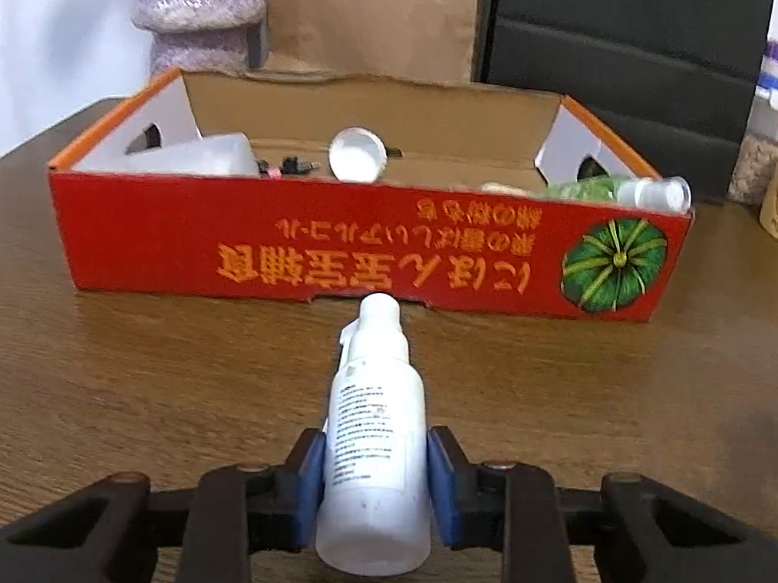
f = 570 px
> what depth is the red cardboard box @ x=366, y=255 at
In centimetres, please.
27 cm
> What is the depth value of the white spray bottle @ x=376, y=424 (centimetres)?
14 cm
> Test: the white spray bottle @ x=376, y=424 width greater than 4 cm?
no
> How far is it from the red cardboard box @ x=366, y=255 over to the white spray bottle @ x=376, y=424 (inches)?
6 in
